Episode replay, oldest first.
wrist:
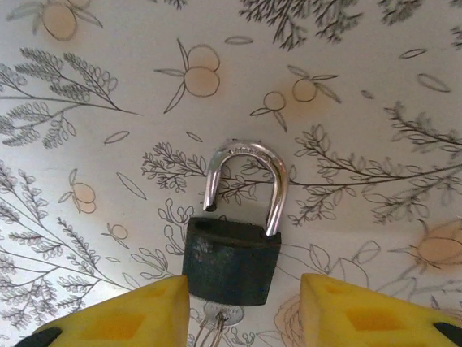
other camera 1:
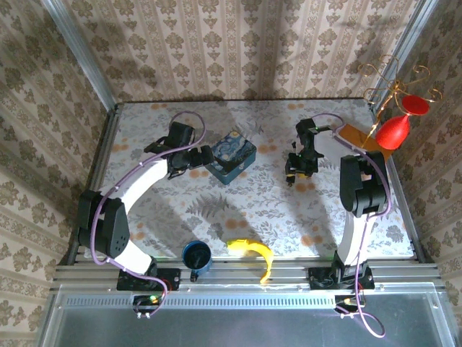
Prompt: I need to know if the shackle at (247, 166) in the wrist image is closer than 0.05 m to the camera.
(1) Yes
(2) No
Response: (2)

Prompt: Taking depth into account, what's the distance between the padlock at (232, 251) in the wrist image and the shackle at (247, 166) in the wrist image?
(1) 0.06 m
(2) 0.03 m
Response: (2)

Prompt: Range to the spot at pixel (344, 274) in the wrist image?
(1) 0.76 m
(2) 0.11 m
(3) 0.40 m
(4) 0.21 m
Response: (2)

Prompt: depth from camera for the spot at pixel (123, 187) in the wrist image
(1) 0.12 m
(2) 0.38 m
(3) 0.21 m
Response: (1)

